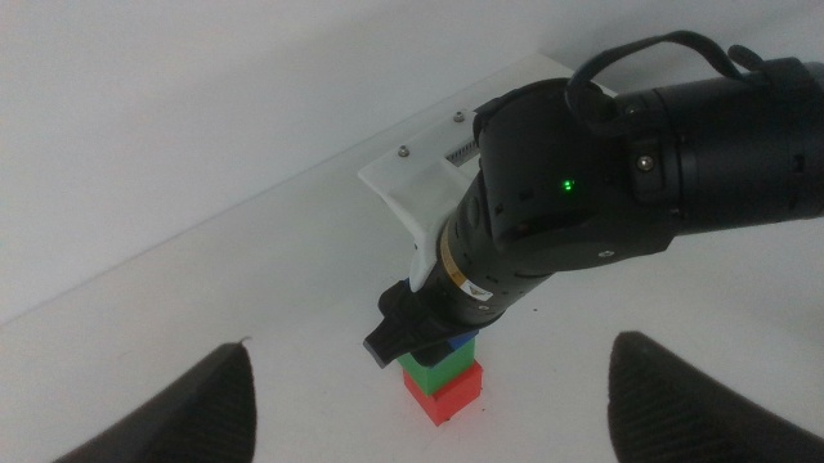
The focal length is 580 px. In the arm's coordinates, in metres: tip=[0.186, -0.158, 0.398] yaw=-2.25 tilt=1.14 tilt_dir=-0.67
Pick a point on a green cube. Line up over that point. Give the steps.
Green cube: at (430, 378)
Going straight down, the gripper lands: below the picture
Error right in the picture ≈ -0.001 m
Error up in the picture ≈ 0.170 m
Picture right, in the arm's axes = (cos(yaw), sin(yaw)) = (cos(-2.25), sin(-2.25)) = (-0.628, -0.778)
Picture up, in the arm's axes = (-sin(yaw), cos(yaw)) = (0.778, -0.628)
Move = error right * picture right + error up * picture up = -0.001 * (-0.628, -0.778) + 0.170 * (0.778, -0.628) = (0.133, -0.106) m
New position = tip + move = (0.186, -0.158) + (0.133, -0.106) = (0.319, -0.264) m
Length of the move = sqrt(0.133^2 + (-0.106)^2) = 0.170 m
Lined up to begin with (within 0.02 m)? 0.170 >= 0.02, so no
